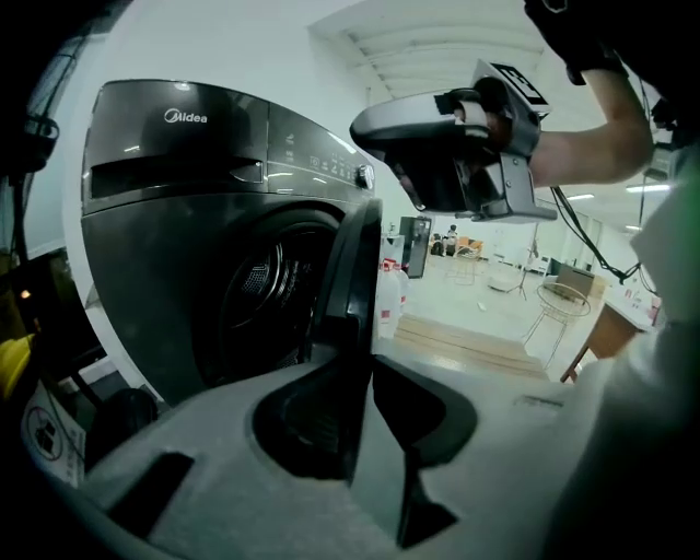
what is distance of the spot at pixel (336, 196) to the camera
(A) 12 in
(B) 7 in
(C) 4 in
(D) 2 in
A
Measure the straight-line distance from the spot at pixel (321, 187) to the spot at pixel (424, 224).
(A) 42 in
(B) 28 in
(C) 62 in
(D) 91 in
D
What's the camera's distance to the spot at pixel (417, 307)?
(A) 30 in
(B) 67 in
B
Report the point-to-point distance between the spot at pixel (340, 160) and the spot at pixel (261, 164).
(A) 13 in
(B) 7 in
B
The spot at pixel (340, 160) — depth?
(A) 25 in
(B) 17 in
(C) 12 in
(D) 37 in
C
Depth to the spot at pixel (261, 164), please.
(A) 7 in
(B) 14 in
A
